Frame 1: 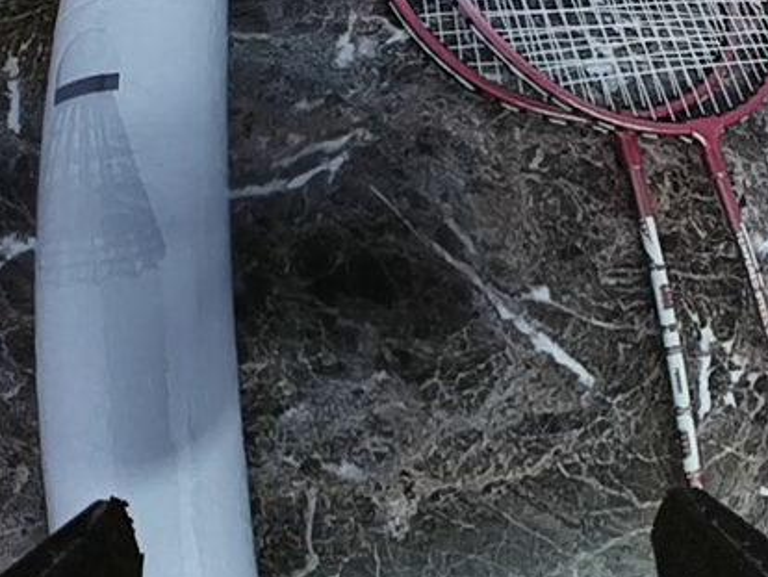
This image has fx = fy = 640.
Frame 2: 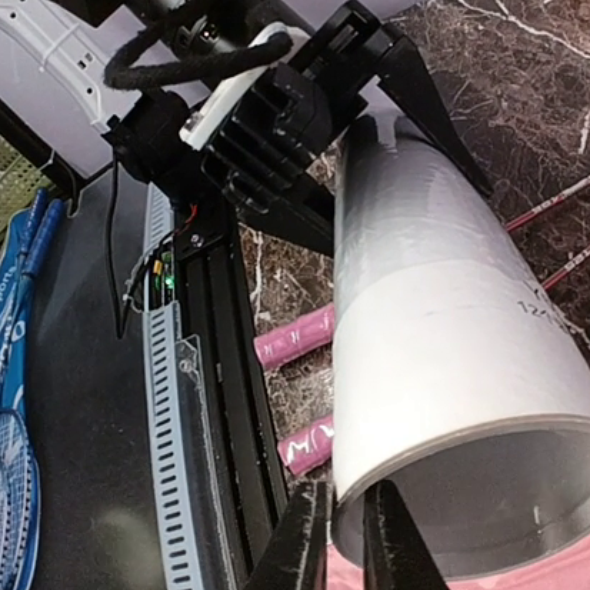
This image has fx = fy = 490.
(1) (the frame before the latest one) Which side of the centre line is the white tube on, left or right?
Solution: Left
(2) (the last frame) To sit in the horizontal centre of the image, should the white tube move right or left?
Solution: Left
